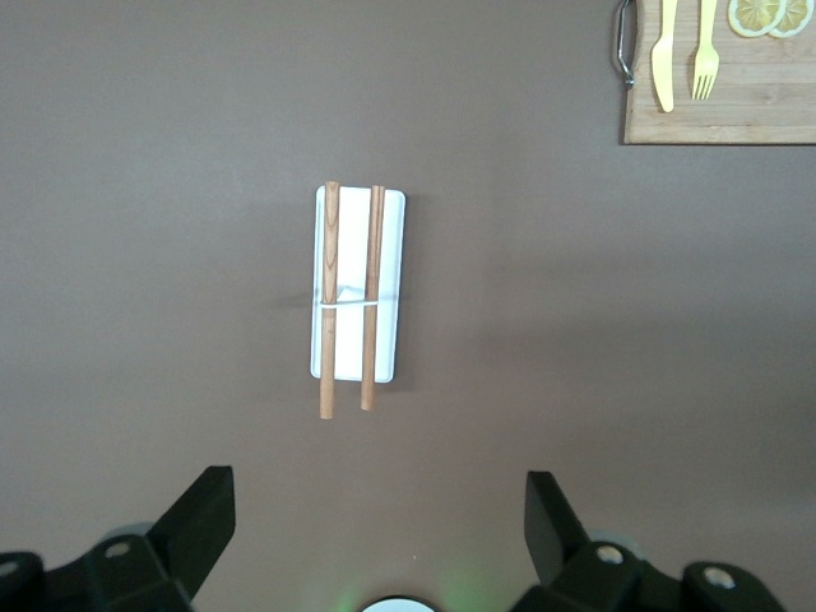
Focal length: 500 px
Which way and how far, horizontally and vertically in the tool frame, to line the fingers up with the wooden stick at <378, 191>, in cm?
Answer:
2 cm to the left, 15 cm up
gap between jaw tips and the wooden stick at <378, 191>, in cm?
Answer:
about 37 cm
